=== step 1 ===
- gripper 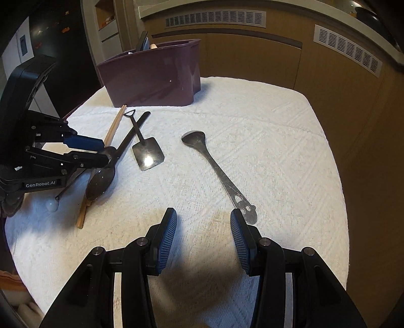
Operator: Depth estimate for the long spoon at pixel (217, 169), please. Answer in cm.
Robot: 15.8 centimetres
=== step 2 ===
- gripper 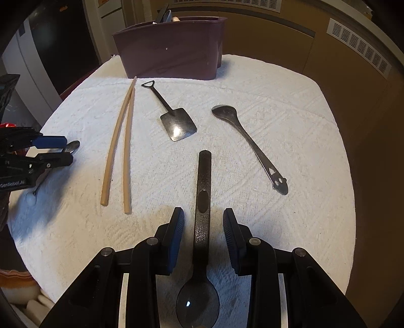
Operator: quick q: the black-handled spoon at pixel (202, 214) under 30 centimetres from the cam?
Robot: yes
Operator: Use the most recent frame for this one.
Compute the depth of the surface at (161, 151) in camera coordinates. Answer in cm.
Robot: 15.7 centimetres
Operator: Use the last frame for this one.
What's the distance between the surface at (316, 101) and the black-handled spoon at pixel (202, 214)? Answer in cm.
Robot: 27.9 centimetres
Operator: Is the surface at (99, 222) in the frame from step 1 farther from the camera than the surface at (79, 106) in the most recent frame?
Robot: no
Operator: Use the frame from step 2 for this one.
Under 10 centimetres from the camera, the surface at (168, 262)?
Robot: yes
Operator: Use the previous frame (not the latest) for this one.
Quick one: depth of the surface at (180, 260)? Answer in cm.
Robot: 10.8 centimetres
